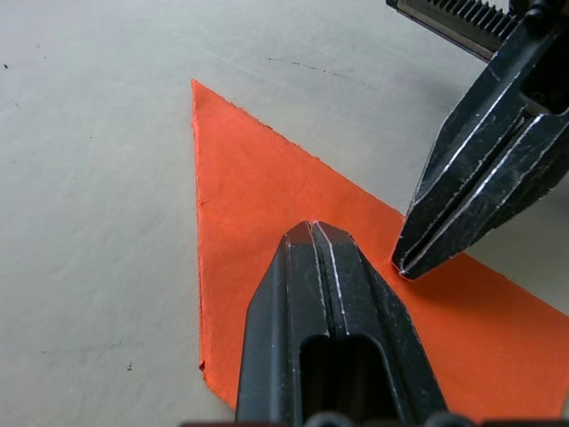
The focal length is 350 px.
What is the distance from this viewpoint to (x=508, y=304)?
9.7 cm

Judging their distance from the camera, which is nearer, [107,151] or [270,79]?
[107,151]

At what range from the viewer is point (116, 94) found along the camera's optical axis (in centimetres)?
12.7

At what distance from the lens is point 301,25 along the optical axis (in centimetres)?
15.6

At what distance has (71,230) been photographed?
0.10 m

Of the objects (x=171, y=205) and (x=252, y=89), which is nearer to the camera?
(x=171, y=205)

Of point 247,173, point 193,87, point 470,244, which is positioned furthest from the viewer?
point 193,87

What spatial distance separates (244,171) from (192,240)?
0.090 feet

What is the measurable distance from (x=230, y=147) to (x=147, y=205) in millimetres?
33

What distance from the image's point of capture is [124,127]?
0.12m

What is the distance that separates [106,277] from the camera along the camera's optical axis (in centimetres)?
9.3

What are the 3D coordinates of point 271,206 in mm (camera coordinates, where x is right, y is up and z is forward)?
(-4, 2, 105)

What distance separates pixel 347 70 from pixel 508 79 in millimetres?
68

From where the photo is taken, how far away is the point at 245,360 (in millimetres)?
60

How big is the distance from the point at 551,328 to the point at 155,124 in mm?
137

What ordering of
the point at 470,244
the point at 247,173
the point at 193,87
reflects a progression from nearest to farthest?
the point at 470,244 < the point at 247,173 < the point at 193,87

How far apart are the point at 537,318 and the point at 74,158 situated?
0.481ft

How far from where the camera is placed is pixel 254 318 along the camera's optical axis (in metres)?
0.07

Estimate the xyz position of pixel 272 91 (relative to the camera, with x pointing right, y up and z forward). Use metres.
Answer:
(-0.005, 0.046, 0.135)

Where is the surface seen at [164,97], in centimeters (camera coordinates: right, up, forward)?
(-4.4, 4.2, 12.8)

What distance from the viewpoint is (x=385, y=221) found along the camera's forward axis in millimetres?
107

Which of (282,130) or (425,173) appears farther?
(282,130)

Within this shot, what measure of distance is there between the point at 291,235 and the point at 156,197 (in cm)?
4.6
